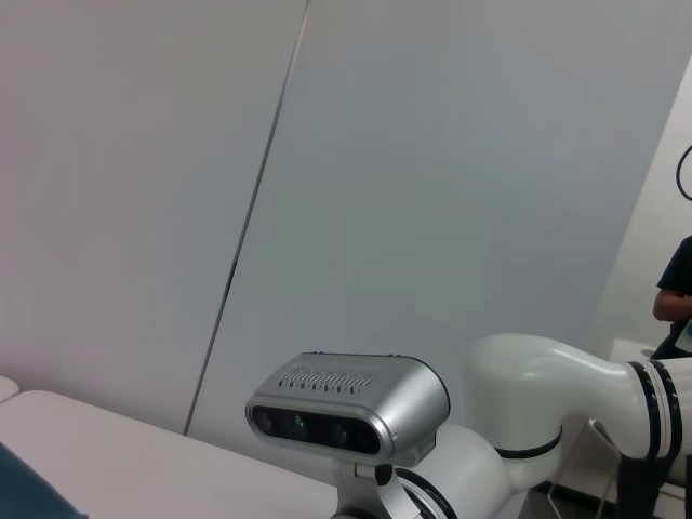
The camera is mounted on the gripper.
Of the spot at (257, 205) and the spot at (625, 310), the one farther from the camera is the spot at (625, 310).
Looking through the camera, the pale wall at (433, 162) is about 691 mm away.
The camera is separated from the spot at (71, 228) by 738 mm.
